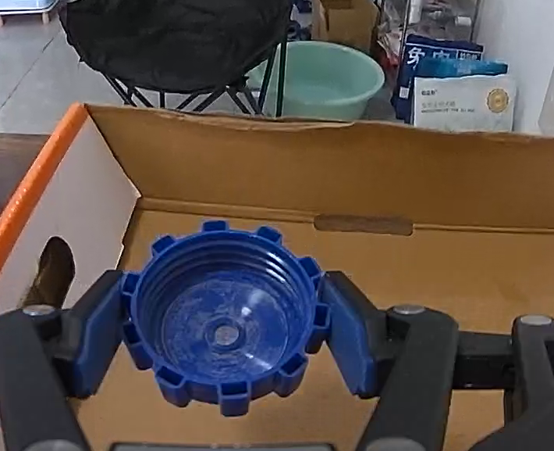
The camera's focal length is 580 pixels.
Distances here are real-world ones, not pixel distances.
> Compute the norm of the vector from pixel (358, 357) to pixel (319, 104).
1548 millimetres.
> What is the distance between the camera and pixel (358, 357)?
111 millimetres.
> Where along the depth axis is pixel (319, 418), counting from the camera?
248 millimetres.
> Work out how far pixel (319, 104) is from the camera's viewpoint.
1612 millimetres.
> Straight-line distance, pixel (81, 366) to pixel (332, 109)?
1563 millimetres.
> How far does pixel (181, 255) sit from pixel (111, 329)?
33 millimetres.
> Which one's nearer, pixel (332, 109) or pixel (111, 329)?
Pixel (111, 329).
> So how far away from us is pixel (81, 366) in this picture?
98 millimetres.
